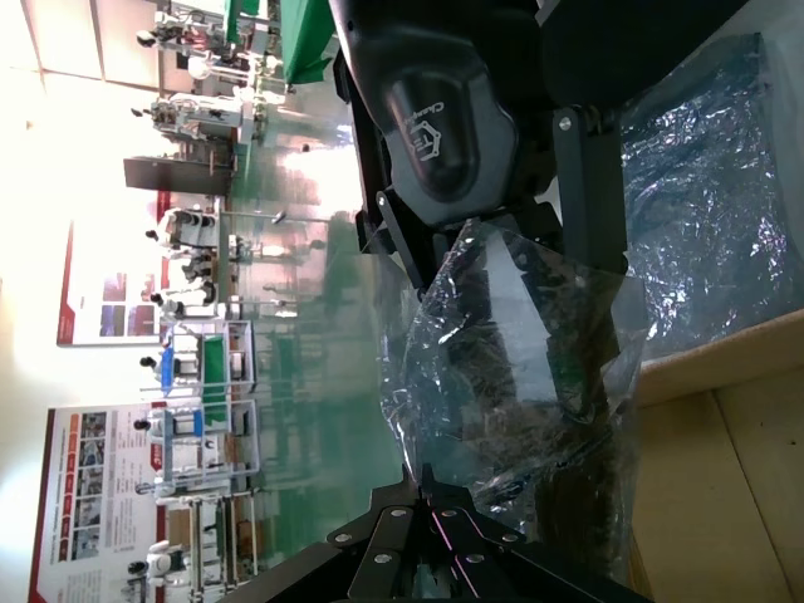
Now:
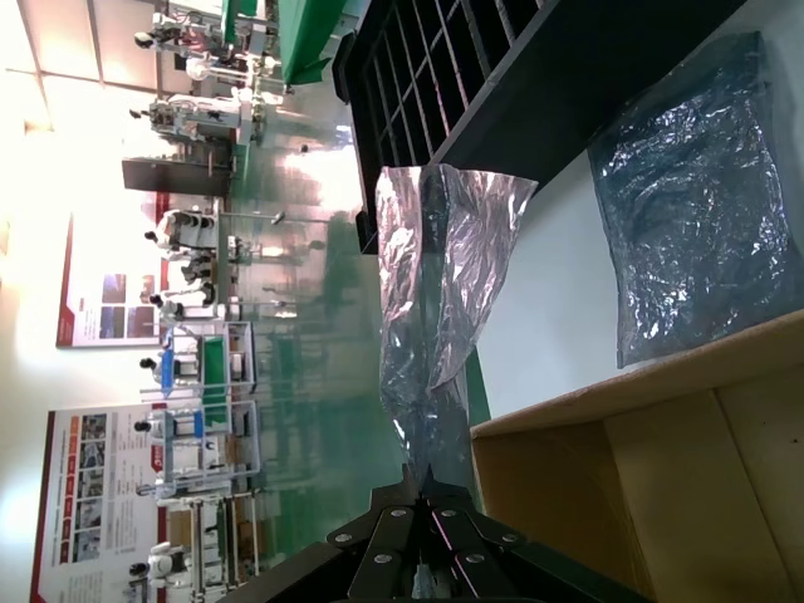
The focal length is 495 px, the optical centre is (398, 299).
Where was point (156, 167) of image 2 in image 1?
[157, 166]
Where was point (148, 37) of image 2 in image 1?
[150, 35]
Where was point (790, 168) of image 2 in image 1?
[791, 170]
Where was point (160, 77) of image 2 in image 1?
[162, 75]
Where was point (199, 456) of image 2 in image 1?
[198, 455]
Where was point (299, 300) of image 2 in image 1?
[299, 300]
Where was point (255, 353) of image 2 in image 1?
[255, 352]
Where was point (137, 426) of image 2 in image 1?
[137, 424]
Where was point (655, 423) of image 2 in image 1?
[653, 424]
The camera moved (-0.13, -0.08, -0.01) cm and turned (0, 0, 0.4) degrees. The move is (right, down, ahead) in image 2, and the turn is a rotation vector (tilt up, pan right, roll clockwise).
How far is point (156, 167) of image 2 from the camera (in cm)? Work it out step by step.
Match in image 1: (157, 166)
Lens distortion: small
Without the rotation = (157, 166) rotated by (0, 0, -0.4) degrees = (156, 168)
Parallax in y = 168 - 167 = 1 px, too small to triangulate
Depth ≈ 688.9 cm
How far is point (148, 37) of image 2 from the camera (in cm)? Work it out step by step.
Match in image 1: (150, 35)
Lens distortion: small
Without the rotation = (150, 35) rotated by (0, 0, -0.4) degrees = (148, 37)
Parallax in x = 148 - 148 = 0 px, too small to triangulate
Depth ≈ 447.2 cm
